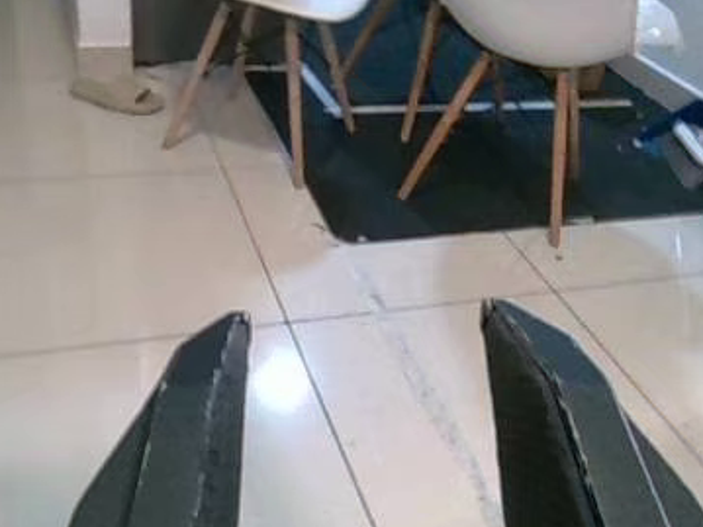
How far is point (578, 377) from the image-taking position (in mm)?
91

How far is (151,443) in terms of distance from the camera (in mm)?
81

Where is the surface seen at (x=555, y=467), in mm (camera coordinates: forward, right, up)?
(83, 20, -20)

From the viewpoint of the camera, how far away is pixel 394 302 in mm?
1479

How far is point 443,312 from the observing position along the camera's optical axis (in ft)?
4.838

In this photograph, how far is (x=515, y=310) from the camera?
11.0 cm

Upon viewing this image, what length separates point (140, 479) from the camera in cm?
7.6

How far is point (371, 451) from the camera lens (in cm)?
118.7

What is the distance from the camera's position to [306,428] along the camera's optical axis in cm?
120.6

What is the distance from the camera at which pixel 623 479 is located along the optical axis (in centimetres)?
8.0
